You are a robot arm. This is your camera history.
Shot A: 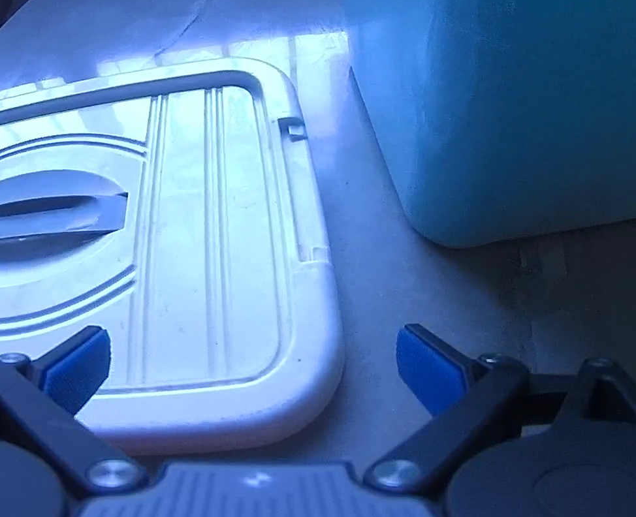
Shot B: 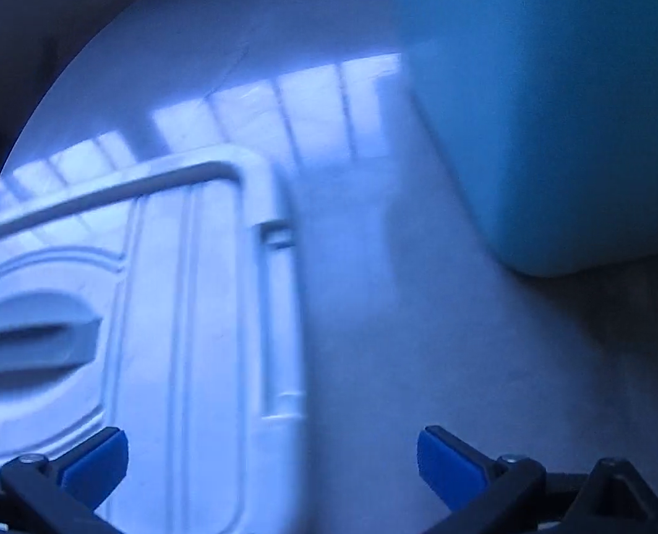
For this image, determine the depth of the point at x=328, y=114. Approximately 30.9 cm
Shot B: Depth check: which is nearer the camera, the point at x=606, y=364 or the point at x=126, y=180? The point at x=606, y=364
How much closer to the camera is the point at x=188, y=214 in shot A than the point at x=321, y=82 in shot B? 10.6 cm
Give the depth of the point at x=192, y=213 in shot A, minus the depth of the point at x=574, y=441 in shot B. 5.0 cm
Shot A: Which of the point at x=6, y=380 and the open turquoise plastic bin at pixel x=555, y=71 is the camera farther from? The open turquoise plastic bin at pixel x=555, y=71
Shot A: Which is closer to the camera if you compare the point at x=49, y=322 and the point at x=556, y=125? The point at x=556, y=125
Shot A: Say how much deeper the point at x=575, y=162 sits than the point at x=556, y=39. Approximately 5.9 cm
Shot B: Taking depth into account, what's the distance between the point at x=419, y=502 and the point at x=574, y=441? Approximately 7.7 cm
